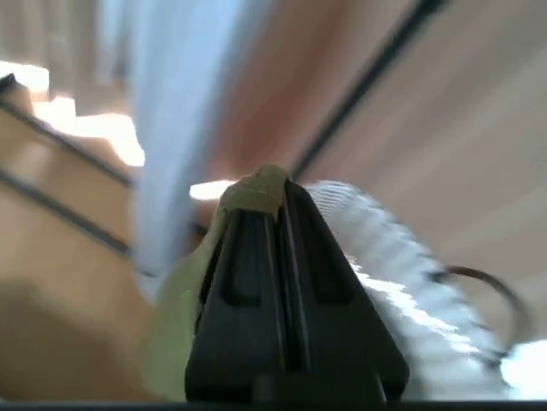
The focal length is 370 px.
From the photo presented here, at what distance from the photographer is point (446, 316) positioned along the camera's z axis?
0.535 metres

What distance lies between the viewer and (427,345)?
21.30 inches

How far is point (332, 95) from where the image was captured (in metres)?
0.615

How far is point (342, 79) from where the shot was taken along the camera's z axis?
1.911ft

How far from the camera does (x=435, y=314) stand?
540 millimetres

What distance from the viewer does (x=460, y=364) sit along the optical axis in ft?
1.649

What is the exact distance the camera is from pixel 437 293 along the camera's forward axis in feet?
1.770

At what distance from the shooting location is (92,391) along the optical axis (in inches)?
27.05
